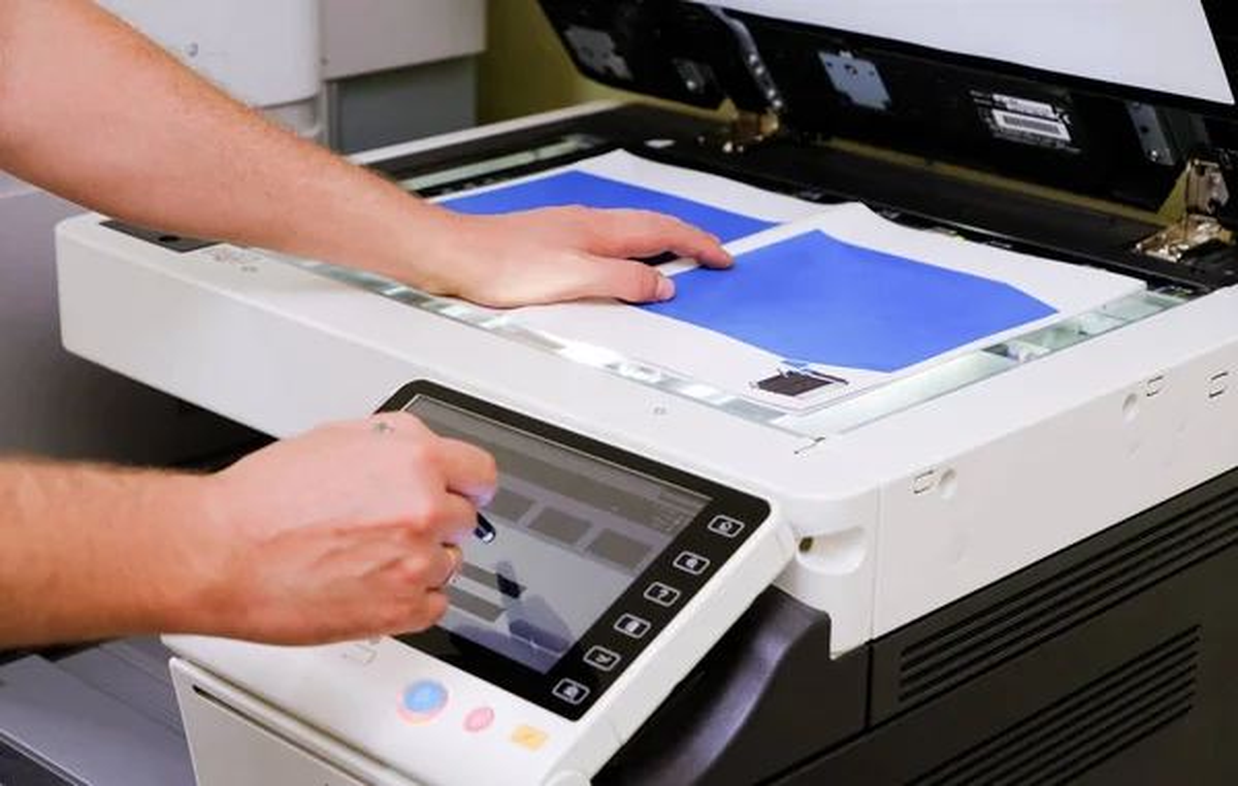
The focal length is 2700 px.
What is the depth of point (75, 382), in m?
1.67
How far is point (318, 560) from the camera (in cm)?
117.5
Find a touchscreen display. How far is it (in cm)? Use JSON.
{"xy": [551, 539], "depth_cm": 126.7}
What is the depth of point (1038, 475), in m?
1.30
